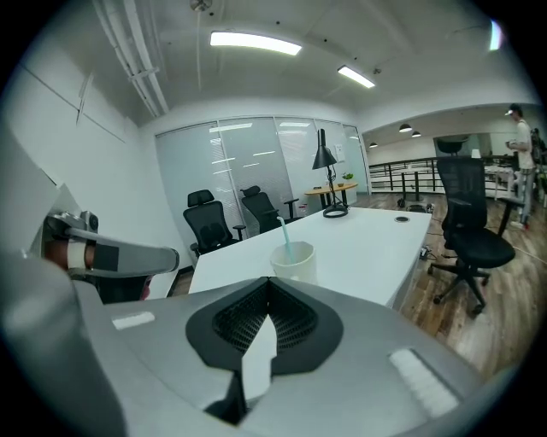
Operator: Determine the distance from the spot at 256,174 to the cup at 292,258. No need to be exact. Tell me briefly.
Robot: The 3D distance between the spot at 256,174 and the cup at 292,258 comes to 7 feet.
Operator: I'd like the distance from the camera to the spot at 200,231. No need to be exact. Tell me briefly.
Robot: The distance from the camera to the spot at 200,231 is 5 feet.
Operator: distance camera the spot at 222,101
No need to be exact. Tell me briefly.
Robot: The spot at 222,101 has a depth from the camera of 6 feet.
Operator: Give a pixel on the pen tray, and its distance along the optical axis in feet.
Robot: I don't see the pen tray anywhere in the frame.
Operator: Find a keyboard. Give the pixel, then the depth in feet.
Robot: There isn't a keyboard in this view.
